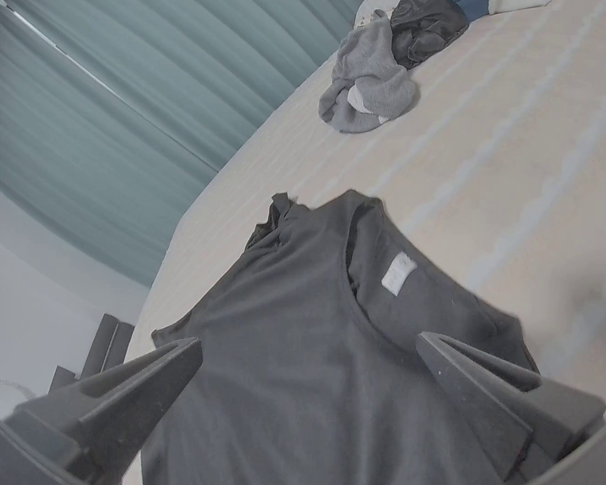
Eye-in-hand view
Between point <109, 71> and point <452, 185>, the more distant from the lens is point <109, 71>.
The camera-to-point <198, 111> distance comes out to 1.30 m.
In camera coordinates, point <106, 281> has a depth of 1.93 m.
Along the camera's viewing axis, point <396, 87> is 0.27 m out.
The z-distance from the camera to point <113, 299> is 1.91 m.
